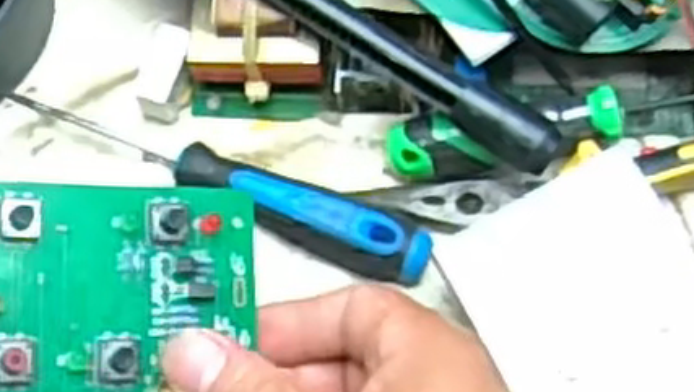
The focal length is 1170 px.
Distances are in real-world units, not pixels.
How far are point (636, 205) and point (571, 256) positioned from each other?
24 millimetres

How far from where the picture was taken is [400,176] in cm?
41.3

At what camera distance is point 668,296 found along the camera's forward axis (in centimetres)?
35.0

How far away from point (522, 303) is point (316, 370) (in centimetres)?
6.5

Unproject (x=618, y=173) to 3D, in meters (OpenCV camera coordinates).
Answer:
(0.082, -0.007, 0.362)

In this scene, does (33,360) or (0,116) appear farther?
(0,116)

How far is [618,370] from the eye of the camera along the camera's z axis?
0.349 meters

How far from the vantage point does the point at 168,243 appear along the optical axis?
345mm

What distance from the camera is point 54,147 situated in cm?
42.9

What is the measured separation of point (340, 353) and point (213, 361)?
0.137ft

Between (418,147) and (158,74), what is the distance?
96mm

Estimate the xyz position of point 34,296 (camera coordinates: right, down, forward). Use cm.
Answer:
(-8.8, 2.8, 32.8)

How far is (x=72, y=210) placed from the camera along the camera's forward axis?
33.5 centimetres

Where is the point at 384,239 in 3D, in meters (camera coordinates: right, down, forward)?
(0.012, 0.014, 0.392)

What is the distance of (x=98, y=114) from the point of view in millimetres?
428

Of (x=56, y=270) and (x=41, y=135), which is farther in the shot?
(x=41, y=135)

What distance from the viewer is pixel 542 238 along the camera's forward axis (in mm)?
363

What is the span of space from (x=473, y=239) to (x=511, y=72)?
0.083 meters

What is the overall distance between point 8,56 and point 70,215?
12.7cm

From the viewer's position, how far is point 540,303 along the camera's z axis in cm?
35.8
